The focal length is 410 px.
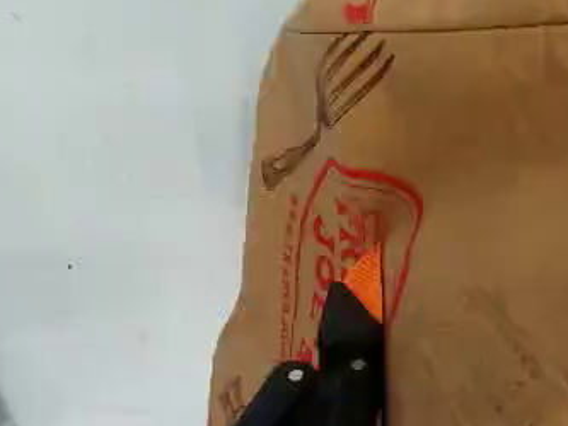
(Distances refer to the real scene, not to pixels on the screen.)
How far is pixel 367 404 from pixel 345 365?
0.048ft

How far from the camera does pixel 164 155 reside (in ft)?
2.18

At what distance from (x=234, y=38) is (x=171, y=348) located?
1.674 feet

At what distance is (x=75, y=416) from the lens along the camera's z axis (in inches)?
29.64

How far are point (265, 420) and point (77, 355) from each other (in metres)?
0.71

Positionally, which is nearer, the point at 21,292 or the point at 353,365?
the point at 353,365

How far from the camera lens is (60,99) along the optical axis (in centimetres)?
63.2

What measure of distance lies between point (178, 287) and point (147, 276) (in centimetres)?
4.8

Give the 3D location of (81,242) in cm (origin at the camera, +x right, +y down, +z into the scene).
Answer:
(-29.1, 4.4, 69.6)

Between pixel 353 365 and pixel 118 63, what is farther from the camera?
pixel 118 63

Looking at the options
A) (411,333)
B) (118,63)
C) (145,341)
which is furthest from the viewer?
(145,341)

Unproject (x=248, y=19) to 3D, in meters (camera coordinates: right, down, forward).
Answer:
(-0.049, -0.285, 0.622)

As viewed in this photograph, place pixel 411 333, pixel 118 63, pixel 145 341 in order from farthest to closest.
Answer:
pixel 145 341
pixel 118 63
pixel 411 333

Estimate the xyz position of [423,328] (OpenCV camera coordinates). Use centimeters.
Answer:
(3.7, 3.1, 10.3)

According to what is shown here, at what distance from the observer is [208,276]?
0.73m

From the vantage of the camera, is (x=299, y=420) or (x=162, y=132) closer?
(x=299, y=420)

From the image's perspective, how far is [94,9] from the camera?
1.966 feet

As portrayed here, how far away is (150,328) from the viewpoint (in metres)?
0.73

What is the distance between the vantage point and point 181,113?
0.65m

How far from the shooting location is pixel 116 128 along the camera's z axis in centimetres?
64.9

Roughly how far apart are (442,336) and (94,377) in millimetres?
762

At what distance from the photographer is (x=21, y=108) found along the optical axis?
0.64 m

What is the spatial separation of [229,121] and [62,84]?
214 mm
